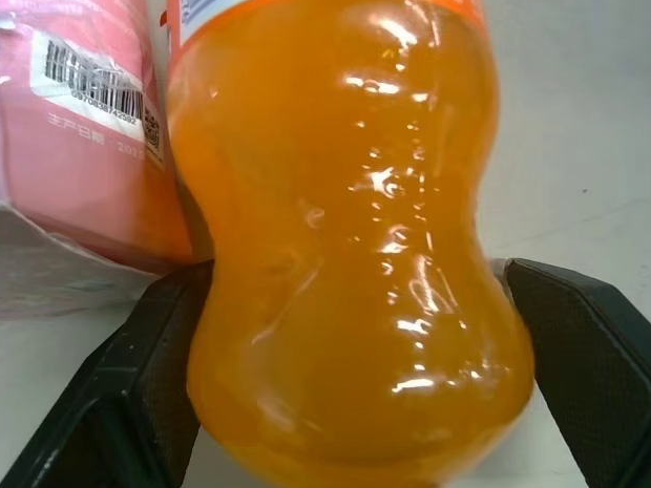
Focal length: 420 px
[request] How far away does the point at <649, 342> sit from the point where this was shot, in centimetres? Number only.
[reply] 6.1
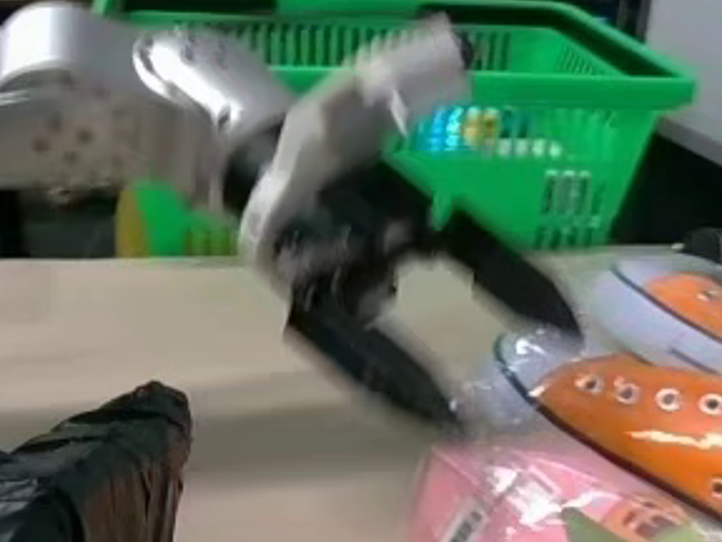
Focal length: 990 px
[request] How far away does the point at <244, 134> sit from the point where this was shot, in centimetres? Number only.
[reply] 37.4
